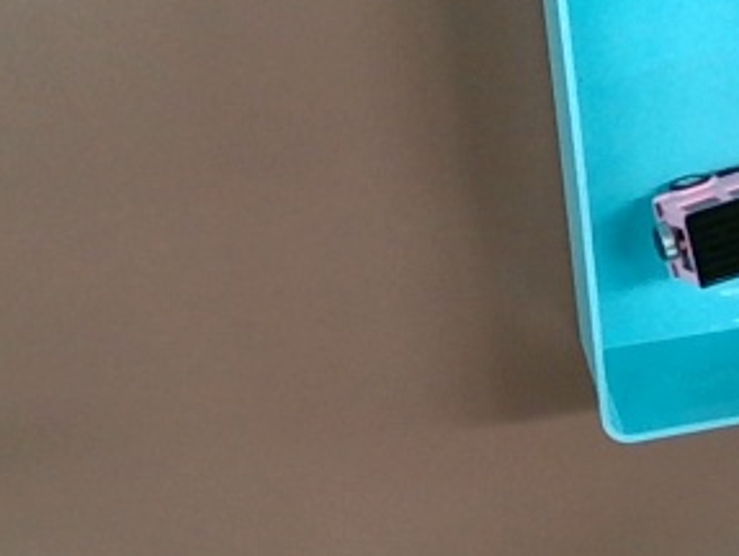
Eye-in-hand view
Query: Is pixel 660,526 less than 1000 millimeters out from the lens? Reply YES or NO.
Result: YES.
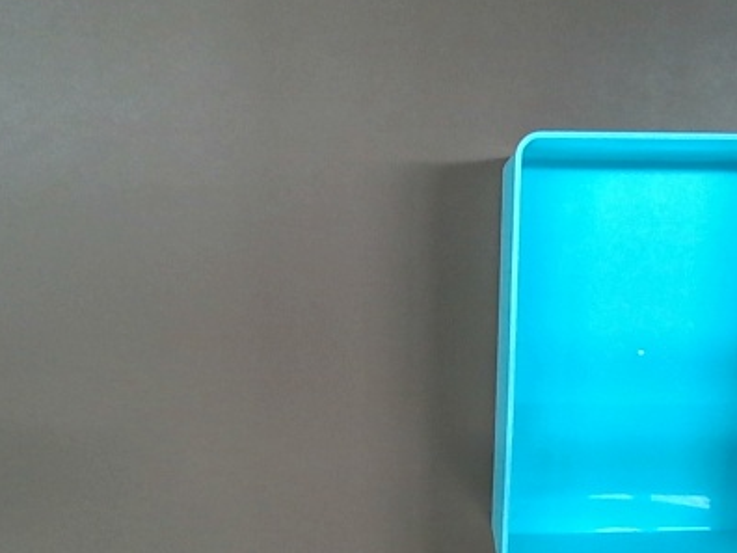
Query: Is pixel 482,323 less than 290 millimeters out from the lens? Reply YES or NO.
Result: NO.
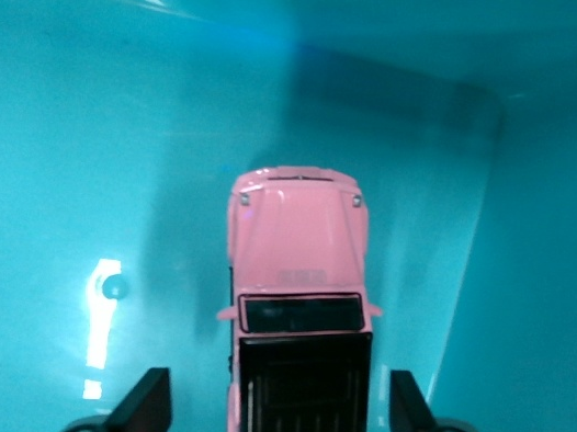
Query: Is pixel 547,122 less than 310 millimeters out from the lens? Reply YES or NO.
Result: YES.
